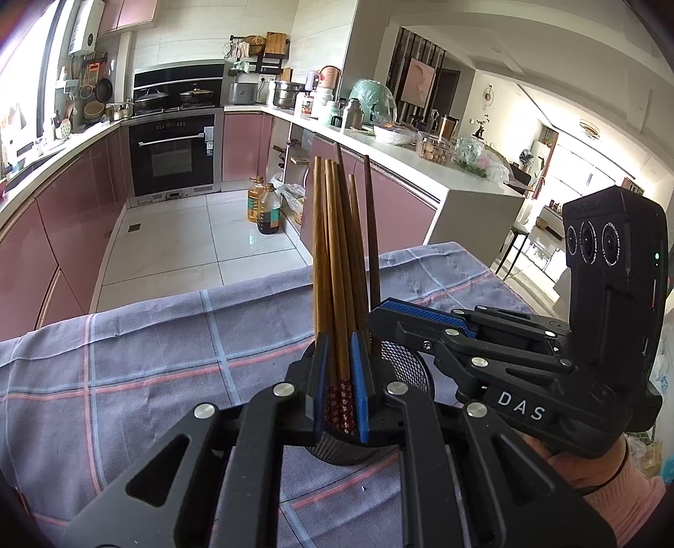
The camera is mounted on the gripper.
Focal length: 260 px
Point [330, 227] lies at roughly 15.2cm from the camera.
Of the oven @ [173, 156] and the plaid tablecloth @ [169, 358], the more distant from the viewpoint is the oven.
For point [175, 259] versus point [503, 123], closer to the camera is point [175, 259].
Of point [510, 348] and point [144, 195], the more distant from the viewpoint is point [144, 195].
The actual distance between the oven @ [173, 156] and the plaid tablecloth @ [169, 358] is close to 212.5cm.
